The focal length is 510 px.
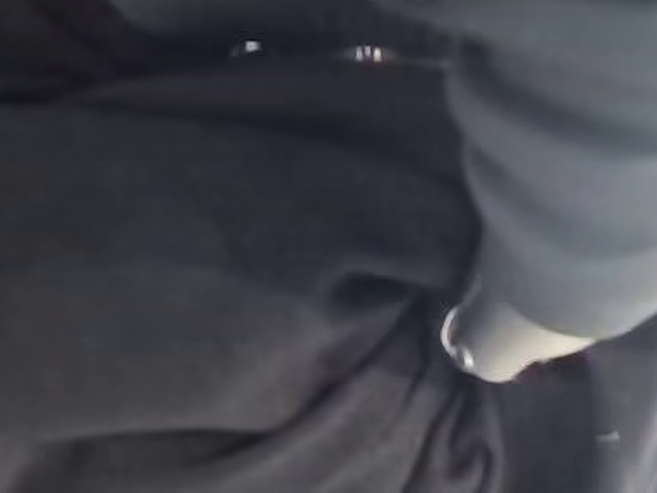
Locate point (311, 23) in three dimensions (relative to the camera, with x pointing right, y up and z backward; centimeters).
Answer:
(-0.2, 3.4, -8.0)

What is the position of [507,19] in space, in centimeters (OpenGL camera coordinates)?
(1.8, 2.3, -5.1)

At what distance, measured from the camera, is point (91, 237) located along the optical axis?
7.4 cm

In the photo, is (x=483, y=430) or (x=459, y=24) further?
(x=483, y=430)

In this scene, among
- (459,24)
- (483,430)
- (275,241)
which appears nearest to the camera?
(459,24)

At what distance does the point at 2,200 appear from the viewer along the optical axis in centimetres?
7.3

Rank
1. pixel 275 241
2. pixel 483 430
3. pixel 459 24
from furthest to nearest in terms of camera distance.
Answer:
pixel 483 430 → pixel 275 241 → pixel 459 24

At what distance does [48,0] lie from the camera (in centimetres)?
7.9

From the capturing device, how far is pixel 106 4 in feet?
0.28

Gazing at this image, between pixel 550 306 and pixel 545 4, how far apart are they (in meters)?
0.04

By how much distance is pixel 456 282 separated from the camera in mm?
87

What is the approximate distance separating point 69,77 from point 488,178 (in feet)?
0.21

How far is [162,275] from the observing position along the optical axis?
0.07m

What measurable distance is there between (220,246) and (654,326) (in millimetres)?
80

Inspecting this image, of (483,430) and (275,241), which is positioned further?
(483,430)

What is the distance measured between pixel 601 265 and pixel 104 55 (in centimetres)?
7.9

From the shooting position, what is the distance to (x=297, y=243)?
78 mm

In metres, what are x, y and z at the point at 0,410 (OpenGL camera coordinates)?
(-0.041, -0.021, -0.070)

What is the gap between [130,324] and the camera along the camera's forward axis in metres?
0.07

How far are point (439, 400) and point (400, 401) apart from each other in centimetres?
1.1

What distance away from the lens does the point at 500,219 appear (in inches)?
2.70

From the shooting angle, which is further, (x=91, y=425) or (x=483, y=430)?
(x=483, y=430)
